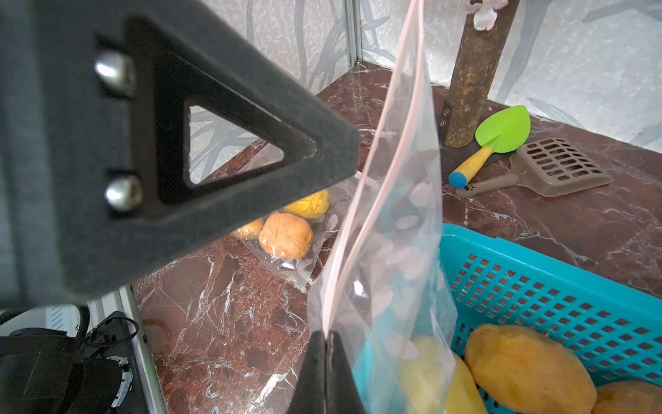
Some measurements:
[INFO] camera-nearest of pixel column 576, row 58 and pixel column 267, row 108: Pixel column 267, row 108.
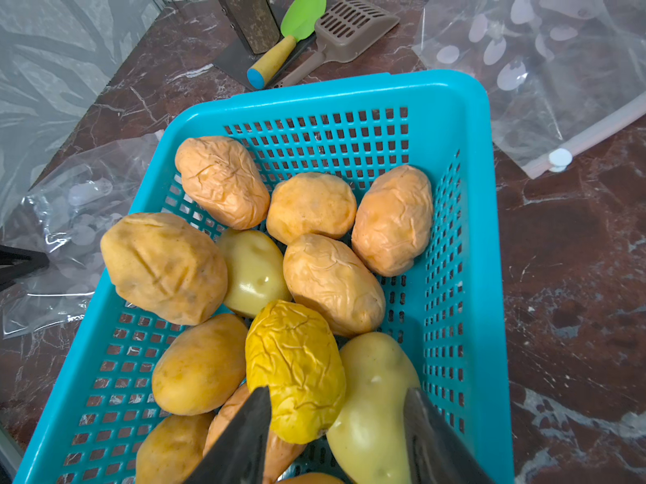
[INFO] camera-nearest of the zipper bag near column 78, row 235 and pixel column 633, row 447: Pixel column 633, row 447.
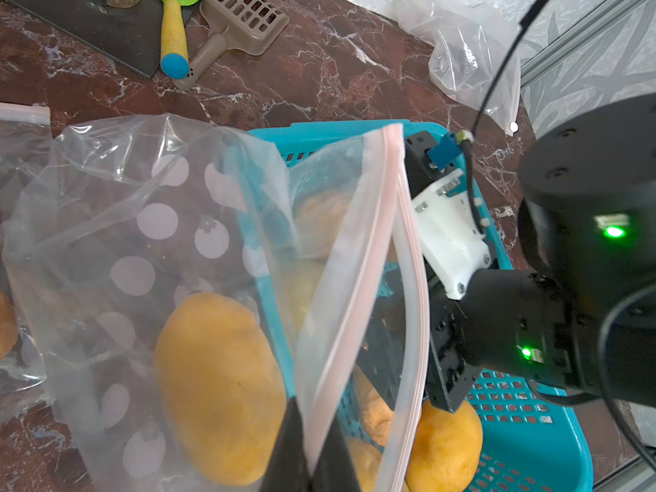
[INFO] camera-nearest of pixel column 491, row 209 and pixel column 493, row 426: Pixel column 493, row 426.
